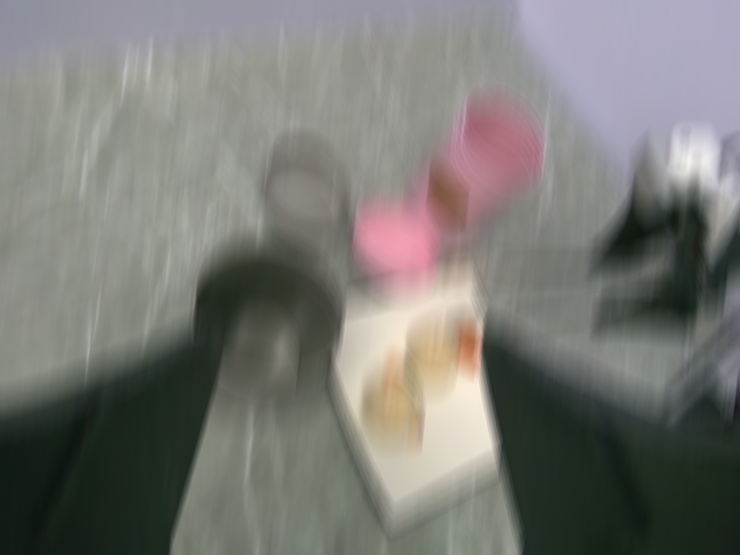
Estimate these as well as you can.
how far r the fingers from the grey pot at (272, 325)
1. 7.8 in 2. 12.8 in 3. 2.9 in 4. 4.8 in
2

